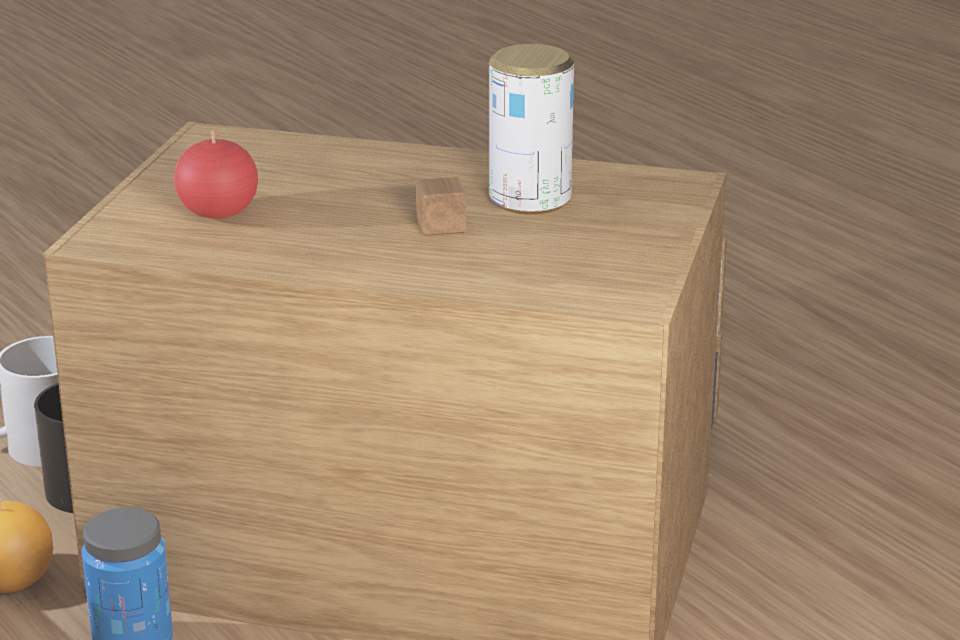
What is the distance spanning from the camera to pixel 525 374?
1.39 m

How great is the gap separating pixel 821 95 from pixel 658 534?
136.7 cm

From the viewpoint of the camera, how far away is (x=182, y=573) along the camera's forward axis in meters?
1.56

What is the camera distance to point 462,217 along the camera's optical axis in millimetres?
1483

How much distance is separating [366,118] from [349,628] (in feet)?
3.85

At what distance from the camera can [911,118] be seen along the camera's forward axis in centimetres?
258.5

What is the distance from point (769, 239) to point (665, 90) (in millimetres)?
510

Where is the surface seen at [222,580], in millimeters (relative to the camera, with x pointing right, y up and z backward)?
(-208, -211, -1550)

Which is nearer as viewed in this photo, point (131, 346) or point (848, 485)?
point (131, 346)

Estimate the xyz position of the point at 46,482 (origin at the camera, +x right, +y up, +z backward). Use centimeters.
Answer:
(-38.8, -14.5, -171.6)

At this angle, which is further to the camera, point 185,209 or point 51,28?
point 51,28

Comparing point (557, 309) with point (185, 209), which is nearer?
point (557, 309)

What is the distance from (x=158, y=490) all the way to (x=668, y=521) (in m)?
0.41

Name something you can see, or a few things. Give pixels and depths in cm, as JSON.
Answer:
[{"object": "jar", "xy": [126, 576], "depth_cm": 147.2}, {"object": "can", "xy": [530, 128], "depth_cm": 148.5}]

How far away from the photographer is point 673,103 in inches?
103.85

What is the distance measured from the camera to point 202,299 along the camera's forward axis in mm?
1435

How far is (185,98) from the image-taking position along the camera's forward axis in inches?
104.68

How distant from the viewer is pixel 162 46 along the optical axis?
112.51 inches
